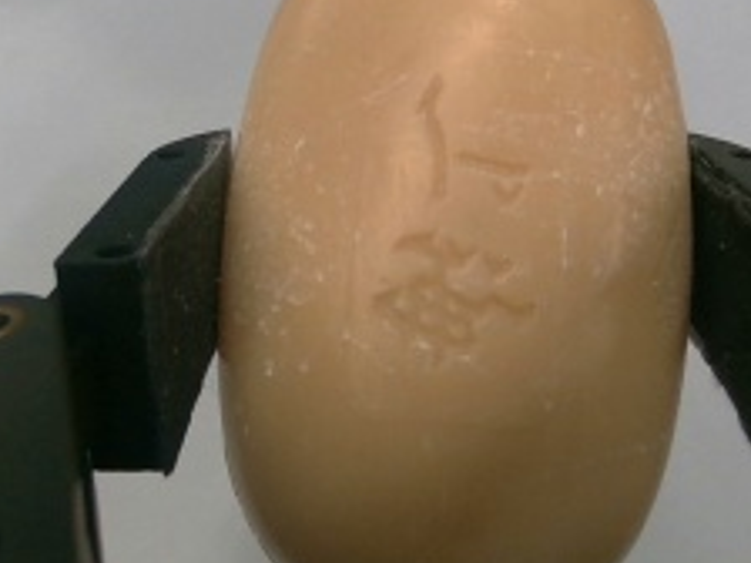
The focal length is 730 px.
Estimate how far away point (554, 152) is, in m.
0.09
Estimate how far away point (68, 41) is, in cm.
20.8
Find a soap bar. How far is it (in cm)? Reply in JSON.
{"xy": [454, 286], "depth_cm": 8.0}
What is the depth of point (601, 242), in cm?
8.4
